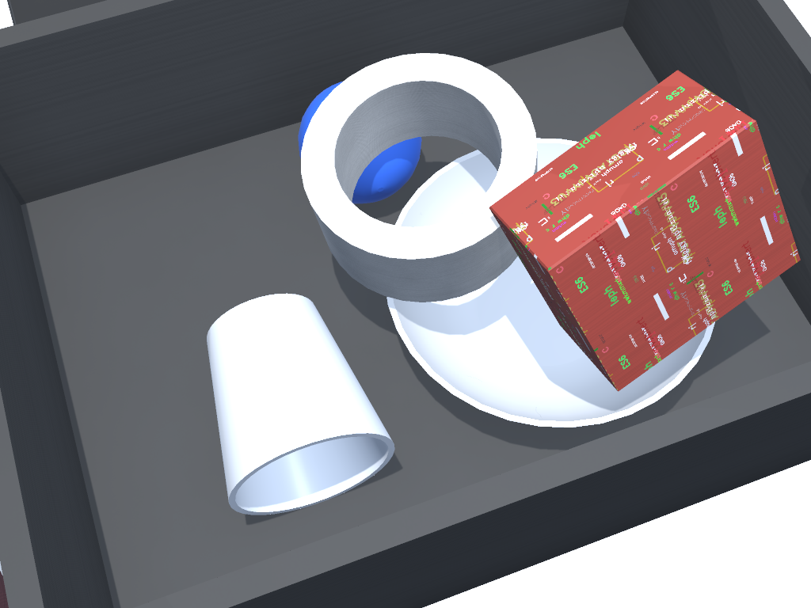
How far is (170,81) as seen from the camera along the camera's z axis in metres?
0.547

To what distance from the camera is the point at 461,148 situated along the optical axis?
60.2cm

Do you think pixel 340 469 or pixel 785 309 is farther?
pixel 785 309

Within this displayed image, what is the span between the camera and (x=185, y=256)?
569 millimetres

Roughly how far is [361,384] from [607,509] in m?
0.147

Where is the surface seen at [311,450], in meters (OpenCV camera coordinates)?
(-0.046, 0.072, 0.507)

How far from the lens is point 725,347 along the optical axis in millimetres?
539

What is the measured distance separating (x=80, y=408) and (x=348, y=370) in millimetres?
150

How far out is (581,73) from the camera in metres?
0.627

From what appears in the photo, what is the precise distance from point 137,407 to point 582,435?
22.5 cm

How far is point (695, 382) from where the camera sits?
0.529 metres

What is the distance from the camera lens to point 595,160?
1.398 feet

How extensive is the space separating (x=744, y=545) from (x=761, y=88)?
225mm

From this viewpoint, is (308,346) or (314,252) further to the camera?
(314,252)

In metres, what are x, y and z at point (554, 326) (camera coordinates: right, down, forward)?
(0.078, 0.012, 0.541)

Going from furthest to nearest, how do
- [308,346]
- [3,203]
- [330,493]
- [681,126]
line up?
[3,203], [330,493], [308,346], [681,126]

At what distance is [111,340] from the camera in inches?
21.46
